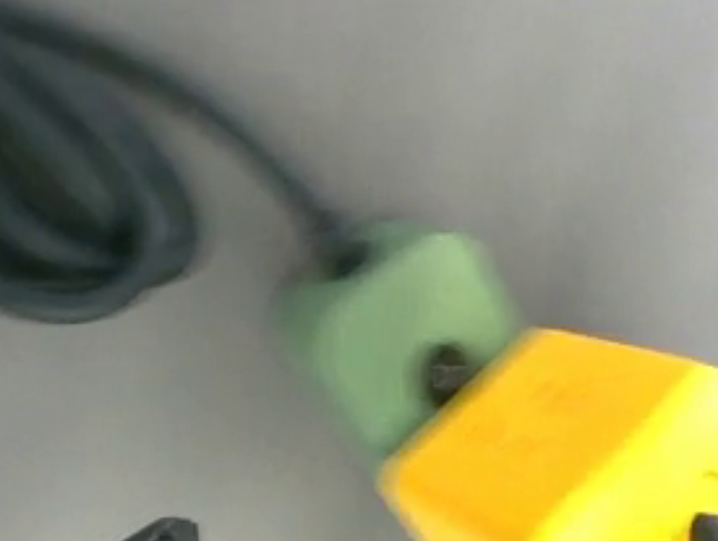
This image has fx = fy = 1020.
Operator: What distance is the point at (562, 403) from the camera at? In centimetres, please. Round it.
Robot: ~21 cm
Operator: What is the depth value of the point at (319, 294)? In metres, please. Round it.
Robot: ~0.25 m
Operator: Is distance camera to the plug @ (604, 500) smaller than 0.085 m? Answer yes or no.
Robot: No
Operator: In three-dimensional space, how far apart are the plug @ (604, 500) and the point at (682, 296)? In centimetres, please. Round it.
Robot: ~14 cm
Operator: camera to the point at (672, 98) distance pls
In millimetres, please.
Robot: ~305 mm
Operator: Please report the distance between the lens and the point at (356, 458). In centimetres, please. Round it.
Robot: ~27 cm
